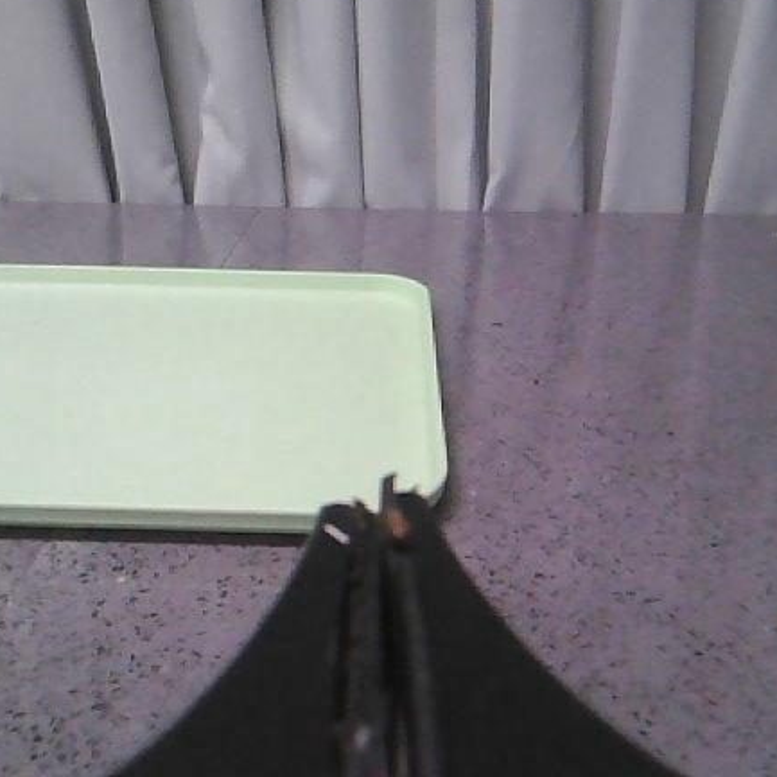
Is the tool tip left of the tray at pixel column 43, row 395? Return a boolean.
false
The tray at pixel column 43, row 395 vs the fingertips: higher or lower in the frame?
higher
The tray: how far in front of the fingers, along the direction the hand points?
approximately 0.262 m
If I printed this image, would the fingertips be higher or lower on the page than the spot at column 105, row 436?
lower
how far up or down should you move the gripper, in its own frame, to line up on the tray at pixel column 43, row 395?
down 0.098 m
